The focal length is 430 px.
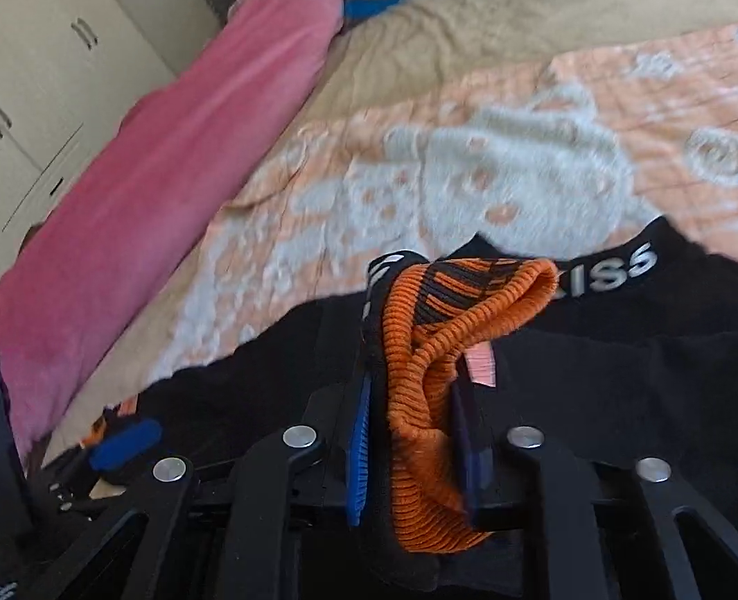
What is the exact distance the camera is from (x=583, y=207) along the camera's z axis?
11.03 inches

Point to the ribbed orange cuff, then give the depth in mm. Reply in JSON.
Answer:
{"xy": [447, 349], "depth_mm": 102}

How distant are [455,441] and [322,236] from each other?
1.173ft

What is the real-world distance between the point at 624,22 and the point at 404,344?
0.550 m

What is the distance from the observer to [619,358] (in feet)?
0.650

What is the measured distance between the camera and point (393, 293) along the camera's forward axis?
11.7 cm

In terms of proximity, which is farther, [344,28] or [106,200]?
[344,28]

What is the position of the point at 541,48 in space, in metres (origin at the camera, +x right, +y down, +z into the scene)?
(0.212, -0.311, 0.431)

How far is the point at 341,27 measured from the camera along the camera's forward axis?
0.845m

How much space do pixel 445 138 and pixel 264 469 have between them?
381 millimetres

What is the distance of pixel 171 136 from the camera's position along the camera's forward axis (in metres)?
0.578

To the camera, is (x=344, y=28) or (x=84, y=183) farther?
(x=344, y=28)

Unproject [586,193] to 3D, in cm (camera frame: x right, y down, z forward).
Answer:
(16.4, -7.8, 28.4)

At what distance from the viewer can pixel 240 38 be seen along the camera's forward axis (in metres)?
0.661

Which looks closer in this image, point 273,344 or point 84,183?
point 273,344

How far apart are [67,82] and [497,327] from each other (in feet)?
8.560

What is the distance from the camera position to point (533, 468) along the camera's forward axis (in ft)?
0.225

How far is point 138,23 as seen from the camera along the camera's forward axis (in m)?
2.001
